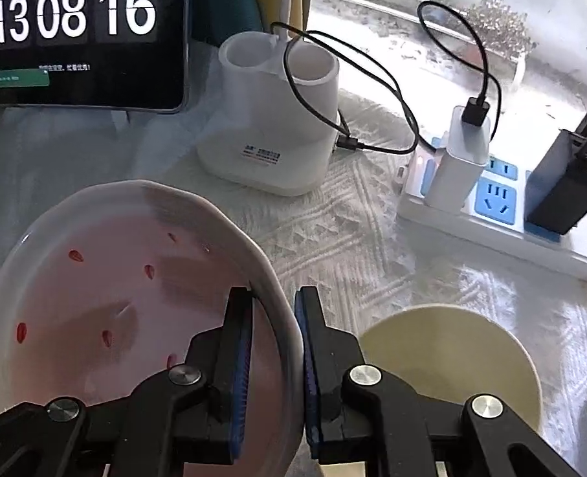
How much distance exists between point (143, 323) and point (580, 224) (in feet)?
1.006

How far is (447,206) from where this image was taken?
25.6 cm

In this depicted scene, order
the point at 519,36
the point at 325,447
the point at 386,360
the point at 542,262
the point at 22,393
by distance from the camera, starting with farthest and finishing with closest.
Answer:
1. the point at 519,36
2. the point at 542,262
3. the point at 386,360
4. the point at 22,393
5. the point at 325,447

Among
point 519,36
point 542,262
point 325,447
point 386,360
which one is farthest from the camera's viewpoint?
point 519,36

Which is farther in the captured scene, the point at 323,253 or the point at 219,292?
the point at 323,253

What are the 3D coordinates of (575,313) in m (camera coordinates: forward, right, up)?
(0.247, 0.217, -0.064)

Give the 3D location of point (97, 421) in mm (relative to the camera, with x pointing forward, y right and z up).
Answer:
(72, -41, -41)

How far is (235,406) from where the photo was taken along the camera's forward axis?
76 mm

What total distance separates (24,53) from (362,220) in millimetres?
341

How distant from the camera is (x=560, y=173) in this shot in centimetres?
20.7

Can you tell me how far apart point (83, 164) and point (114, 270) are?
0.651 feet

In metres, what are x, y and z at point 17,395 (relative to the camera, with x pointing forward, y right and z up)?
(0.113, -0.100, -0.062)

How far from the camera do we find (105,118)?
1.053 ft

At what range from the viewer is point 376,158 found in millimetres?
308

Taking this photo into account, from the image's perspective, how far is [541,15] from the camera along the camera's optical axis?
117.9cm

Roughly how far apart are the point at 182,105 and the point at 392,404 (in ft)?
0.964

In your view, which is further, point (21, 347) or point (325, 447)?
point (21, 347)

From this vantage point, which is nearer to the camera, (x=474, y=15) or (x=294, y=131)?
(x=294, y=131)

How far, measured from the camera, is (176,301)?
0.509 ft

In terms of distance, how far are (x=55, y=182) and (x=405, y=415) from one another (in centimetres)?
32.3

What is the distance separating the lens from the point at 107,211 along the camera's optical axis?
5.20 inches

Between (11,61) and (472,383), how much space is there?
1.509 feet

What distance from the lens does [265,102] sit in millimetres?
272
